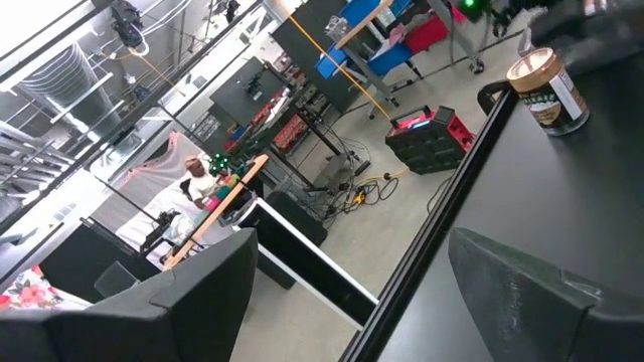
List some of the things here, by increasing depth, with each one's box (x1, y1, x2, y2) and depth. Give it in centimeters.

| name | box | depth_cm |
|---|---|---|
| brown jar | [507, 48, 590, 136] | 41.5 |
| black red toolbox | [385, 106, 473, 174] | 207.4 |
| wooden table | [164, 155, 269, 270] | 279.5 |
| red plastic bin | [404, 8, 466, 54] | 306.9 |
| black monitor | [208, 57, 285, 126] | 311.8 |
| wooden table | [335, 0, 393, 49] | 313.9 |

